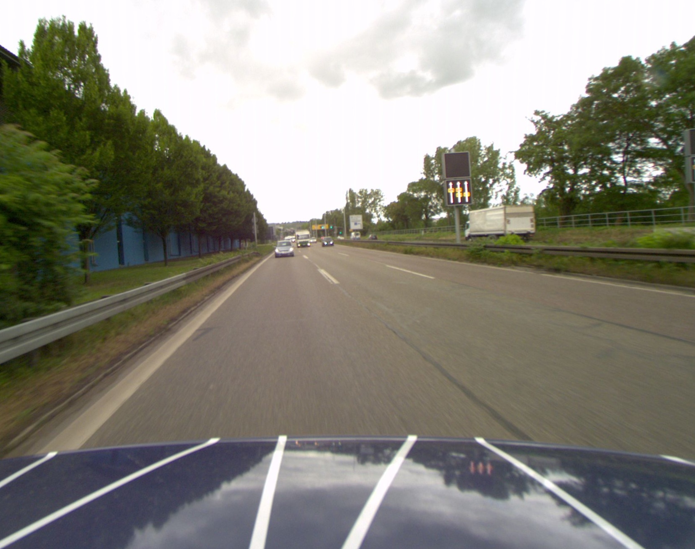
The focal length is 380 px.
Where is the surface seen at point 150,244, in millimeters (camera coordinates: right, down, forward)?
(-22199, -3319, 39537)

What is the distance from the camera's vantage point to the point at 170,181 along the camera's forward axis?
2656 cm

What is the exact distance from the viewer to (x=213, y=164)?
129ft

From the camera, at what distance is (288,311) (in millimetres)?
8841

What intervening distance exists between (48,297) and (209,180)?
37766 millimetres

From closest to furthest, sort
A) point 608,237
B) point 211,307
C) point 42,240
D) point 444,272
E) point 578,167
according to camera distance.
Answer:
point 42,240 → point 211,307 → point 444,272 → point 608,237 → point 578,167

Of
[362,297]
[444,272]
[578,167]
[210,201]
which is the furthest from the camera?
[578,167]

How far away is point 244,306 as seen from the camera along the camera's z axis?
377 inches

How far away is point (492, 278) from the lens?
14741 mm

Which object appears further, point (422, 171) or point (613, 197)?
point (422, 171)

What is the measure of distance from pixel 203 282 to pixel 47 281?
8.18 m

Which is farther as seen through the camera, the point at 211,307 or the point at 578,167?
the point at 578,167

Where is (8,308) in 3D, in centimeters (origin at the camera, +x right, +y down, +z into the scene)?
(-434, 46, 427)

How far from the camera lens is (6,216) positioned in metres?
3.67

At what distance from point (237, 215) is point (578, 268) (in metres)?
34.8

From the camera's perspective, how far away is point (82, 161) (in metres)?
13.4

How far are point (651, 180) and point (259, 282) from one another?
40.4 m

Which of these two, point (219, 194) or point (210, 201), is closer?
point (219, 194)

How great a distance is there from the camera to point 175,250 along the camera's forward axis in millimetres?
48390

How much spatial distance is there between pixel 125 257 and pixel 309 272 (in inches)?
924

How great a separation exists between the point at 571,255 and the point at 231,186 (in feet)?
116

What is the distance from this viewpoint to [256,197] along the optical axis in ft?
222

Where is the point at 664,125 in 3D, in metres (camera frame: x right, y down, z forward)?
(24.20, -11.89, 34.09)
